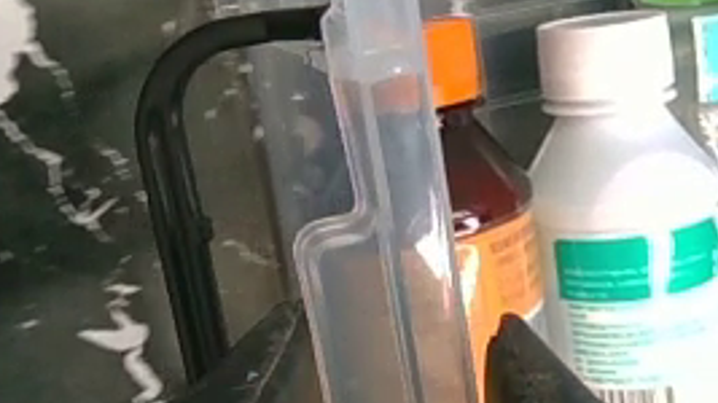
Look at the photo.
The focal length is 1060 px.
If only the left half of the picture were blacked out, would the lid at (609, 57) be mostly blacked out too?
no
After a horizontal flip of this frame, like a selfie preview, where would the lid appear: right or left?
left
